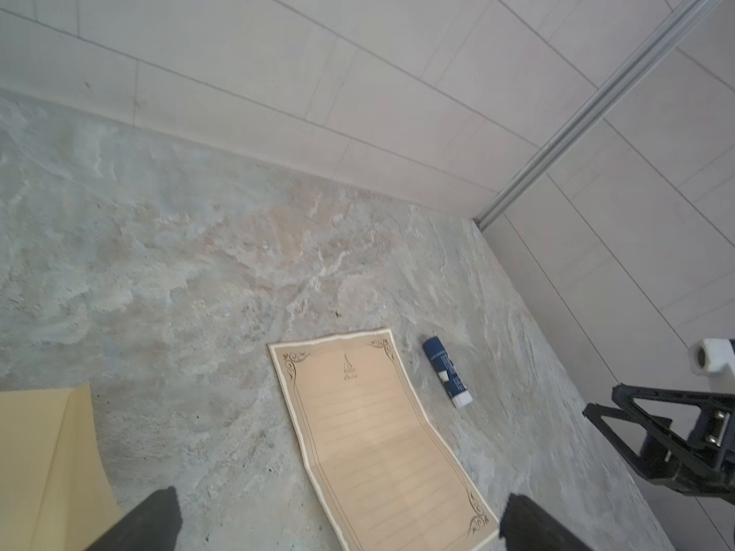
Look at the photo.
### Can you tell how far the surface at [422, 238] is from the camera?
28.4 inches.

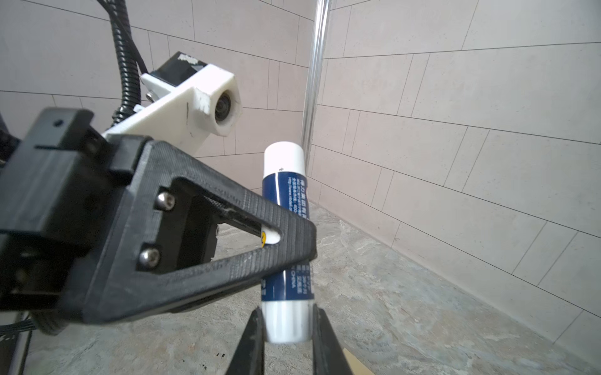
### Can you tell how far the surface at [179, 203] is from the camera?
3.6 inches.

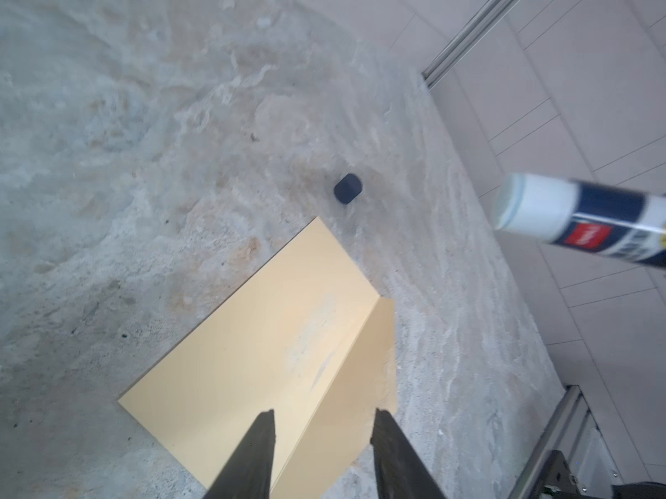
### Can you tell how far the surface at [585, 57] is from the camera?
21.3 inches.

